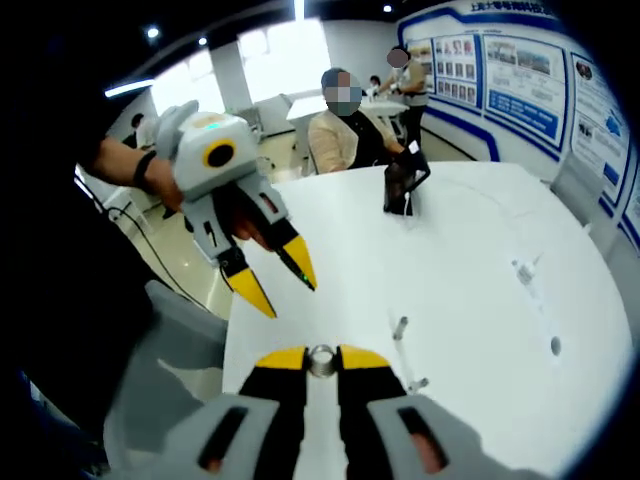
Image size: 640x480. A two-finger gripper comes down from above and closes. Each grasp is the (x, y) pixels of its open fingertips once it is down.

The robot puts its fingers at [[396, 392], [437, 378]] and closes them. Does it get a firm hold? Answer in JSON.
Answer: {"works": true}

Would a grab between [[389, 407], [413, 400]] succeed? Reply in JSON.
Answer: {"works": false, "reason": "finger_hits_object"}

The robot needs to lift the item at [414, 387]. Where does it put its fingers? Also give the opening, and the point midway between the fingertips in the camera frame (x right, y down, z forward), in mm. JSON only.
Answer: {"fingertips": [[405, 387], [430, 383]], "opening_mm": 34, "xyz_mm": [117, 170, 199]}

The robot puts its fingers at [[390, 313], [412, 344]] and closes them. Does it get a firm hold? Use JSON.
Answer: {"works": true}

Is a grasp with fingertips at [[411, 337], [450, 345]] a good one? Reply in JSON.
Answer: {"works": false, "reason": "misses"}

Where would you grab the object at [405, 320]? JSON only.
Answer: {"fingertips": [[388, 317], [412, 341]]}

